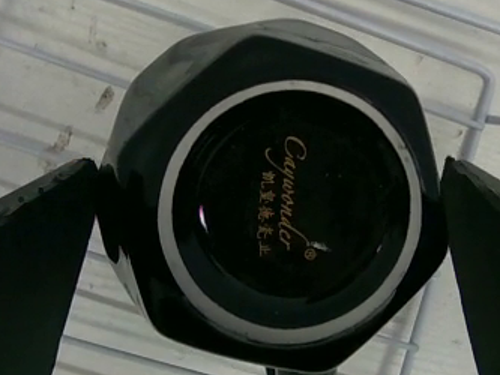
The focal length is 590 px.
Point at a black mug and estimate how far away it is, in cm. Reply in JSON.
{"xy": [272, 216], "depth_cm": 12.4}
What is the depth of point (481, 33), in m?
0.24
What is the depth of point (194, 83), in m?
0.12
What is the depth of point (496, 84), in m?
0.24
